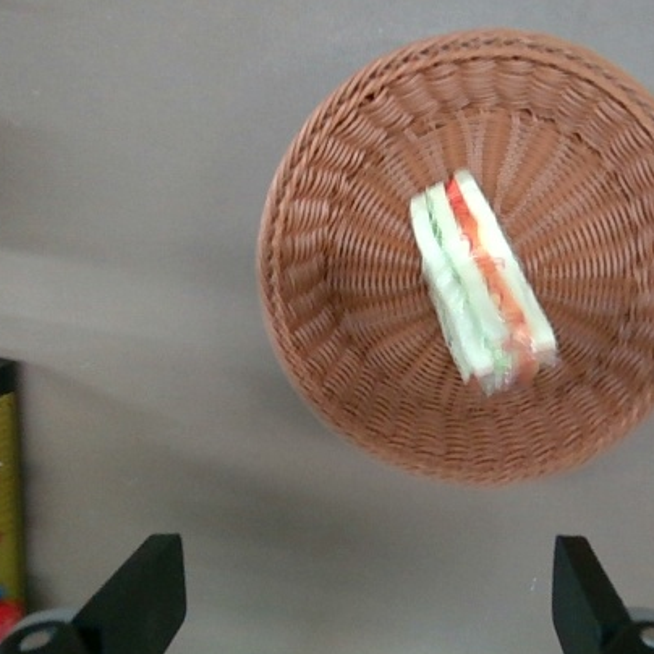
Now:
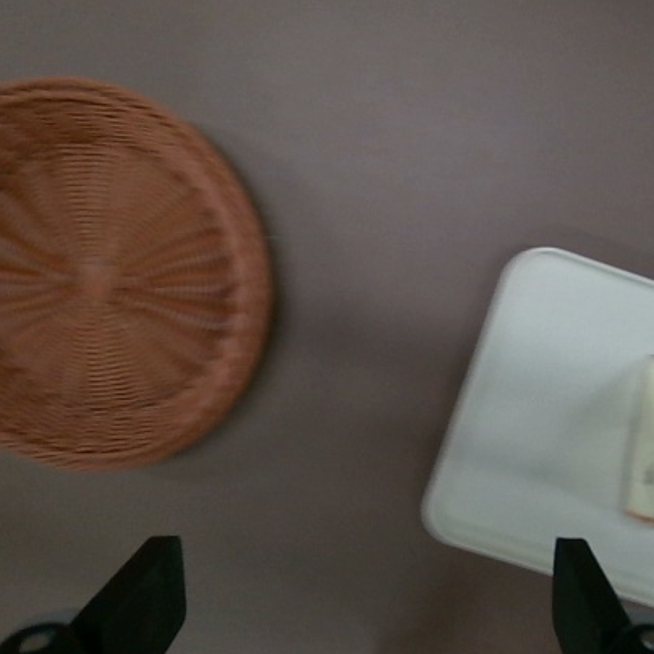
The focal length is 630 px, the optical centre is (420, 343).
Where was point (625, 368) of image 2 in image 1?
out of view
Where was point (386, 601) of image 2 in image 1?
out of view
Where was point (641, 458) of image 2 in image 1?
out of view
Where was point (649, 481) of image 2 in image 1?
out of view
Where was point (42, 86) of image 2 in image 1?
[450, 46]
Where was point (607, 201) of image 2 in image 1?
out of view
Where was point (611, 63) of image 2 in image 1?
out of view
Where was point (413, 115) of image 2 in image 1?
out of view
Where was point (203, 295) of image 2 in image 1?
[602, 273]
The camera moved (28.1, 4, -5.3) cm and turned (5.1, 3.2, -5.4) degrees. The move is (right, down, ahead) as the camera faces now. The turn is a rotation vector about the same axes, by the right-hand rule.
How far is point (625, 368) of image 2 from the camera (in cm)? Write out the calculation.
Match in image 1: out of view, so can't triangulate
Estimated depth: about 51.4 cm
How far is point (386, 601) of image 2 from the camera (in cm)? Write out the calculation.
Match in image 1: out of view, so can't triangulate
Estimated depth: about 56.1 cm
